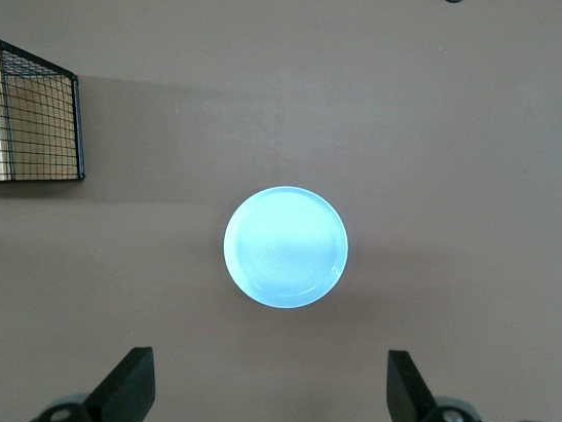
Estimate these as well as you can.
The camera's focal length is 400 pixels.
If I'm looking through this camera, how far away is the spot at pixel (267, 170)? I need it in inches.

roughly 23.7 inches

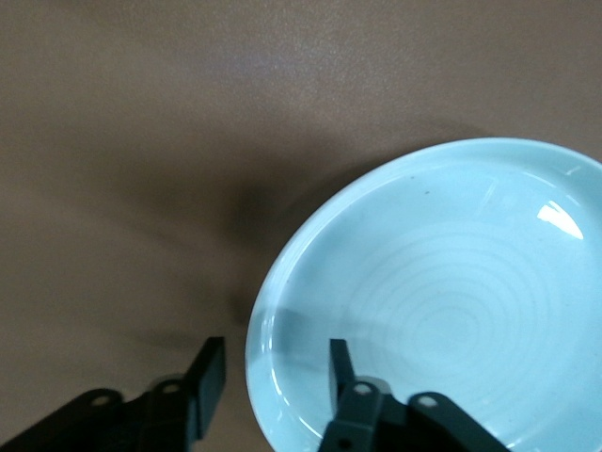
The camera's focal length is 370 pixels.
If I'm looking through this camera, how far away is the spot at pixel (209, 287)? I need it in inches.

roughly 6.1 inches

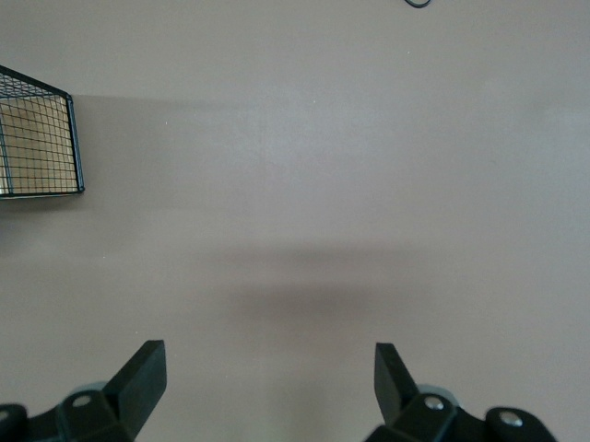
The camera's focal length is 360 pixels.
If I'm looking through this camera, how far away is the spot at pixel (224, 136)? I need it in inches.

roughly 22.3 inches

